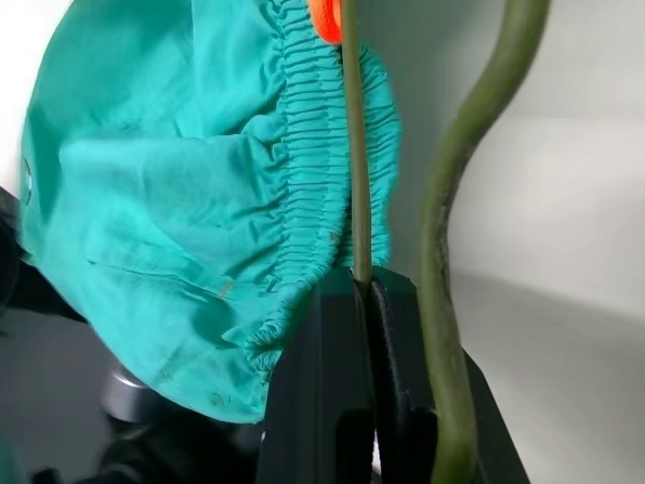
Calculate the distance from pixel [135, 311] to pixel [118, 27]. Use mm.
About 129 millimeters

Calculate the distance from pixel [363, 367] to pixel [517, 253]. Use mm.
About 96 millimeters

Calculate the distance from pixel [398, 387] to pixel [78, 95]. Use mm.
About 210 millimeters

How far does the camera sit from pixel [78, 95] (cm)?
About 20 centimeters

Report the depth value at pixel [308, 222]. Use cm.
About 11 centimeters

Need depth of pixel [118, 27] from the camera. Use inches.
About 7 inches

